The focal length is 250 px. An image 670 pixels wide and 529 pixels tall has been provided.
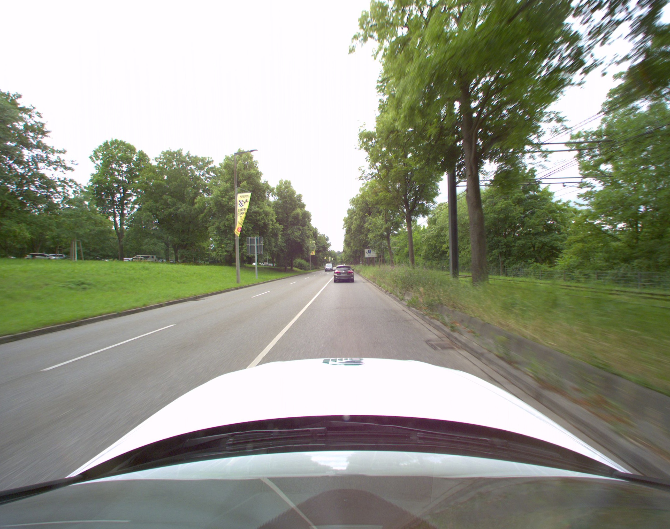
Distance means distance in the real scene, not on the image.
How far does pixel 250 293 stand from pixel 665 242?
84.0ft

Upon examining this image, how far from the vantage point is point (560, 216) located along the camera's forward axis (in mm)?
28027

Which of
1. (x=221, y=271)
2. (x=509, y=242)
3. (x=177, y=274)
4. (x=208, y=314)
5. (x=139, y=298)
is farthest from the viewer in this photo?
(x=509, y=242)

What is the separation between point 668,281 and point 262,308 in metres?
20.4

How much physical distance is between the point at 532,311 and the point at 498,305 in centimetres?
68

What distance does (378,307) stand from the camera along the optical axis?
8.79 m

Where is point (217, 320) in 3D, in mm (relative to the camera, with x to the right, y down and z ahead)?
(-3484, 1630, 7162)

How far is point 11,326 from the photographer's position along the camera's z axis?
20.5ft

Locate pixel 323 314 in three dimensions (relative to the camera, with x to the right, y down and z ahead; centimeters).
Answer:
(-50, 156, 767)

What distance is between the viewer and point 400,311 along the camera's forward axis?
7.98 metres

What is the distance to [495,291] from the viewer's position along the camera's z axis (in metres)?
5.97

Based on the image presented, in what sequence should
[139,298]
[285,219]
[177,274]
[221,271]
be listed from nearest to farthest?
[139,298] → [177,274] → [221,271] → [285,219]

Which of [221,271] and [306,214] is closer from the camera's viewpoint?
[221,271]

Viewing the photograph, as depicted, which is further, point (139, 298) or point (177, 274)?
point (177, 274)

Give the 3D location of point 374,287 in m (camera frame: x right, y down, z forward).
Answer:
(2.24, 1.57, 15.95)

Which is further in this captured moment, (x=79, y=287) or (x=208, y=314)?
(x=79, y=287)

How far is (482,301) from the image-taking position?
17.3 ft

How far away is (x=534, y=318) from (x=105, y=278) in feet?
60.2

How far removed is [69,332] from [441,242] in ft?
155

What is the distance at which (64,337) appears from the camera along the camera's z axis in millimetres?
5982

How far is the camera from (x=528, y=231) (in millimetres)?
31158

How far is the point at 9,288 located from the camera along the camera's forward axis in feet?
31.2

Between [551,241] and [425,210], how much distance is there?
1865 centimetres
